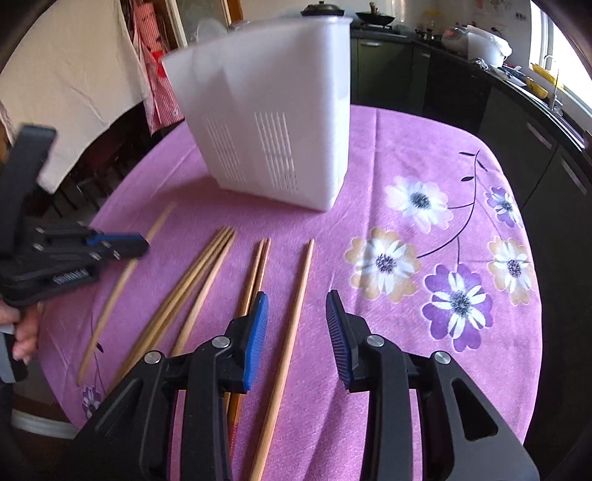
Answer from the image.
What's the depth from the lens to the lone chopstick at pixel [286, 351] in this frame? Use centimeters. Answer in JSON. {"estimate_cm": 14.1}
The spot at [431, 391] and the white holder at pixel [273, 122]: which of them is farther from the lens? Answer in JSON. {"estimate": "white holder at pixel [273, 122]"}
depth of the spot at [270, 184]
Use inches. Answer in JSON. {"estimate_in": 7.9}
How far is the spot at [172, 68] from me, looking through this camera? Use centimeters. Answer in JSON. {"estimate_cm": 11.8}
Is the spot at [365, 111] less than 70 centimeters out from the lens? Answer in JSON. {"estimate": true}
